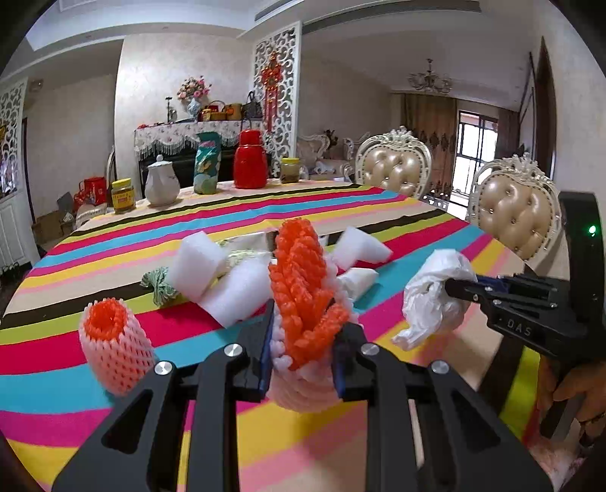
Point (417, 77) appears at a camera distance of 272.9 centimeters.
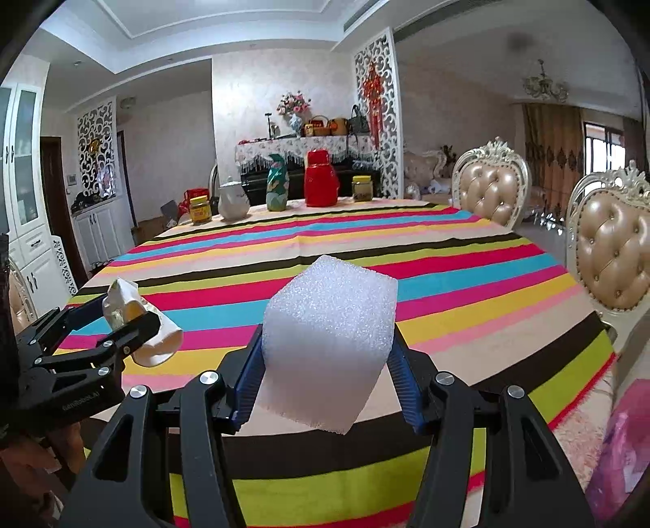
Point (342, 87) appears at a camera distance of 263.1 centimeters.
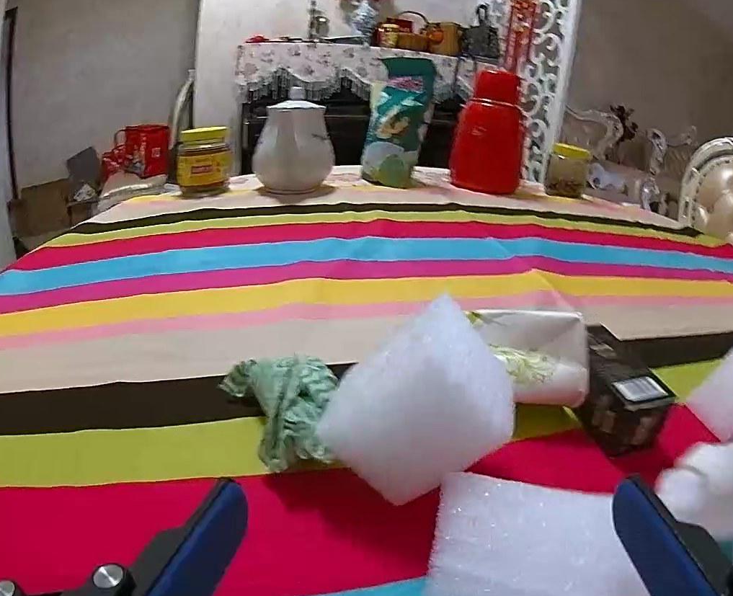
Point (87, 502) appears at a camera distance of 17.1 centimeters.
